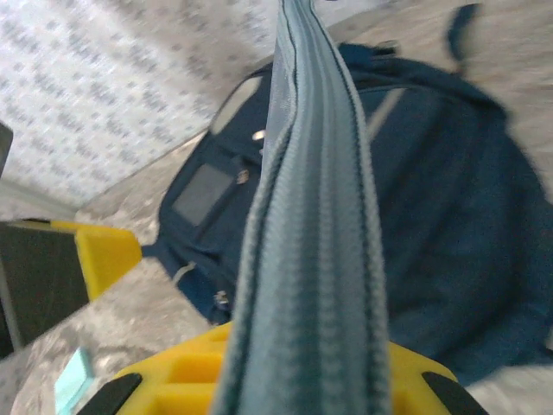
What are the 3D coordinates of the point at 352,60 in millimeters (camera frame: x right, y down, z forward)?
(90, -179, 408)

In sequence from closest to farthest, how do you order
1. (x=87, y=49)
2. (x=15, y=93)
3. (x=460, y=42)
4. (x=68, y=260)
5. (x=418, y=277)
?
1. (x=68, y=260)
2. (x=418, y=277)
3. (x=460, y=42)
4. (x=87, y=49)
5. (x=15, y=93)

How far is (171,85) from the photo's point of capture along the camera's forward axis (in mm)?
573

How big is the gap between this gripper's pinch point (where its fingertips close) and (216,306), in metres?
0.30

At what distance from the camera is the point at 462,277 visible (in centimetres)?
22.1

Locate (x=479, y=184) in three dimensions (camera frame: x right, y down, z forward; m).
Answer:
(0.152, -0.018, 0.251)

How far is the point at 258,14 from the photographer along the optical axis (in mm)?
471

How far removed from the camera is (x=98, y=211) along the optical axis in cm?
80.6

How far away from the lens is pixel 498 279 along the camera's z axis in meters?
0.22

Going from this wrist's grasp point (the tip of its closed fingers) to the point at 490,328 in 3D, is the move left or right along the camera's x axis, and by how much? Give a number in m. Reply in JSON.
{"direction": "right", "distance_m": 0.137}

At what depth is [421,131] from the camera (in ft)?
0.89

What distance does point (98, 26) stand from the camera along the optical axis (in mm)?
485

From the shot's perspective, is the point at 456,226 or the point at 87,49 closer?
the point at 456,226

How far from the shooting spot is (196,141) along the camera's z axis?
64.9cm

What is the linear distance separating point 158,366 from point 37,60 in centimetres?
64.6

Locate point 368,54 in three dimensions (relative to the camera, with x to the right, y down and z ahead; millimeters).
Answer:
(106, -179, 392)

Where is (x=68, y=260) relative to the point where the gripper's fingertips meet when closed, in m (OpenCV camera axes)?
(-0.100, -0.011, 0.065)

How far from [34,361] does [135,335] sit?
336mm

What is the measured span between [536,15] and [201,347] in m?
0.45

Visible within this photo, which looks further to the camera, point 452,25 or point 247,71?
point 247,71

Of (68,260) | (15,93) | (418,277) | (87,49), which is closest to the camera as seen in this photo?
(68,260)

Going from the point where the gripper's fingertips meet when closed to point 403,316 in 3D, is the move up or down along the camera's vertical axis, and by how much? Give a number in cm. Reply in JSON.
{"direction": "down", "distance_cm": 3.8}

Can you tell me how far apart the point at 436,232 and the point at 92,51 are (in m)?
0.56

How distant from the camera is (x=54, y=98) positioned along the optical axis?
1.958 feet

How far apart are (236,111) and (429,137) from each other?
29.5 cm

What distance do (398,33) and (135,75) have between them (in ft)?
1.35

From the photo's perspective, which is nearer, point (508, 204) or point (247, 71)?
point (508, 204)
